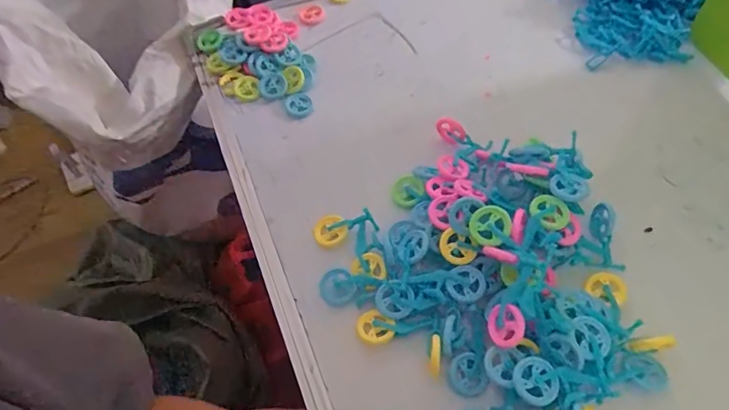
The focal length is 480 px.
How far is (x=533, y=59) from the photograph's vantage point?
0.517 m

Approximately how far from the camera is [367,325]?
0.364 meters

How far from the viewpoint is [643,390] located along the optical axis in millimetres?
327

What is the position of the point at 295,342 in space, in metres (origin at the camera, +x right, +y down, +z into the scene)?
(-0.053, 0.106, 0.369)

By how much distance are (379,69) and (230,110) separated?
0.161 meters

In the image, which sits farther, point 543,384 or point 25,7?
point 25,7

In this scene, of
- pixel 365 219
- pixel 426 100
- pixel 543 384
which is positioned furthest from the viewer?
pixel 426 100

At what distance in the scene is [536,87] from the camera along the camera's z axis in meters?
0.487

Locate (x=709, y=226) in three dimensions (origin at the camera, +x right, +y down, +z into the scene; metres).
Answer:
(0.291, 0.018, 0.397)

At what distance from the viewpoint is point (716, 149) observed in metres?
0.431

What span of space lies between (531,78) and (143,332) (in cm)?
64.3

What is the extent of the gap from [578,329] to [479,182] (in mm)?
144

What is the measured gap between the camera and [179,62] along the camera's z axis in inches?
21.83

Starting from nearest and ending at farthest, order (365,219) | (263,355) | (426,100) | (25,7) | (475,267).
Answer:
1. (475,267)
2. (365,219)
3. (426,100)
4. (25,7)
5. (263,355)

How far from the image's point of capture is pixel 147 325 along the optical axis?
72.7 centimetres

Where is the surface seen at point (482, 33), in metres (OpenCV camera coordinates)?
(0.131, -0.189, 0.529)

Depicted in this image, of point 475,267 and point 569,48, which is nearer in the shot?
point 475,267

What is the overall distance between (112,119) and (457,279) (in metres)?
0.399

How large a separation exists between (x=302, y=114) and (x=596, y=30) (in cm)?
32.9

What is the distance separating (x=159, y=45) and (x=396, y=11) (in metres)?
0.281

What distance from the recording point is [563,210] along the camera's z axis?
1.159 ft

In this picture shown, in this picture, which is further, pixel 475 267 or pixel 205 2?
pixel 205 2

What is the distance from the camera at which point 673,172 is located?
1.386 ft
